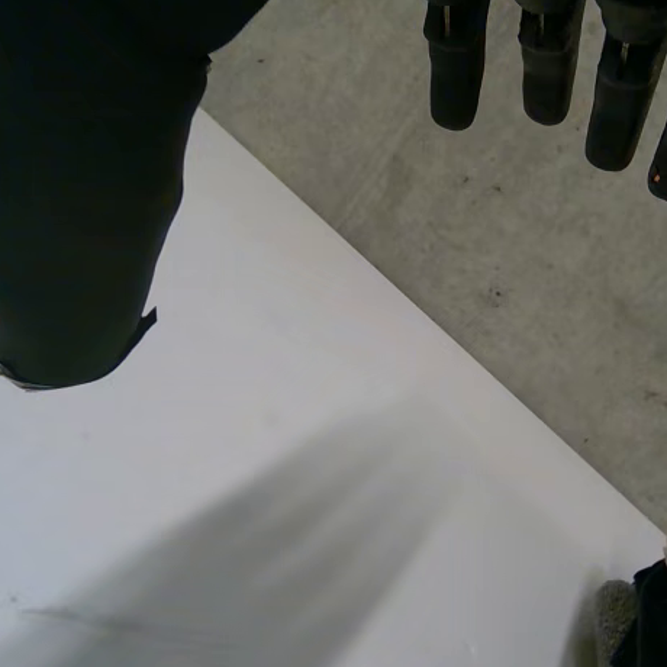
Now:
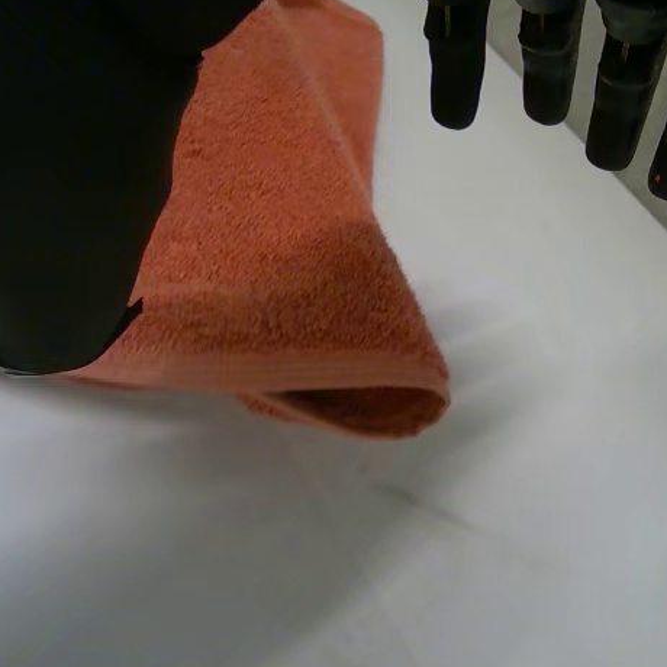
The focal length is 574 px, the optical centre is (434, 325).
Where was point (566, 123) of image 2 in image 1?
[309, 207]
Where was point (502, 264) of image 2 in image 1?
[213, 356]
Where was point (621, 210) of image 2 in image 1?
[359, 285]
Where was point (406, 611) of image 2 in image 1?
out of view
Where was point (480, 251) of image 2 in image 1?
[188, 346]
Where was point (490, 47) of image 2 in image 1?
[232, 137]
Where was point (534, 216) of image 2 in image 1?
[257, 303]
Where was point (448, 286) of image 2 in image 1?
[144, 387]
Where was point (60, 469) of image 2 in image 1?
out of view
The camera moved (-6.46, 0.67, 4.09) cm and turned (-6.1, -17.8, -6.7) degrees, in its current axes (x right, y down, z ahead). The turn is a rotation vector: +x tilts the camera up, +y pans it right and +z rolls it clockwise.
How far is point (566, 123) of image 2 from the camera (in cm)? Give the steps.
Match in image 1: (309, 207)
Lens distortion: small
With the camera's turn undone = (309, 207) rotated by (6.1, 17.8, 6.7) degrees = (507, 140)
Parallax in x = 507 - 566 = -59 px
Pixels from centre = 507 - 434 = 73 px
Depth = (focal length * move right - pixels from centre * move ahead) / parallax = (574 * (-6.46) - 73 * 4.09) / (-59) = (-3708.04 - 298.57) / (-59) = -4006.61 / (-59) = 67.9 cm
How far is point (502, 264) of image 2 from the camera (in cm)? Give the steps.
Match in image 1: (213, 356)
Lens distortion: small
With the camera's turn undone = (213, 356) rotated by (6.1, 17.8, 6.7) degrees = (402, 280)
Parallax in x = 402 - 502 = -100 px
Pixels from centre = 402 - 434 = -32 px
Depth = (focal length * move right - pixels from centre * move ahead) / parallax = (574 * (-6.46) - (-32) * 4.09) / (-100) = (-3708.04 - (-130.88)) / (-100) = -3577.16 / (-100) = 35.8 cm
